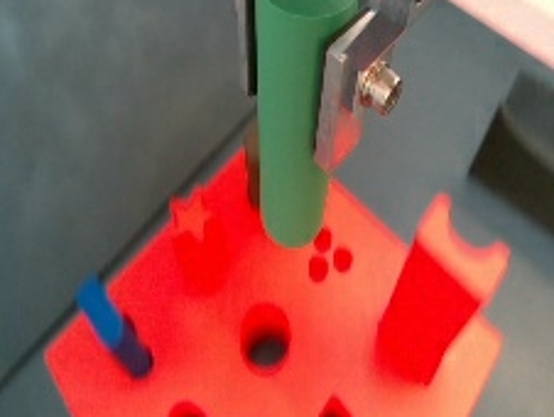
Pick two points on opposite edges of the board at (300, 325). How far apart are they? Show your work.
Physical span ≈ 30.2 cm
Edge pixels: (69, 325), (489, 325)
Span in the image = 489 − 69 = 420 px
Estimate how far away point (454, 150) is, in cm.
40.2
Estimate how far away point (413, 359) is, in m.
0.25
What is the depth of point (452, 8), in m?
0.51
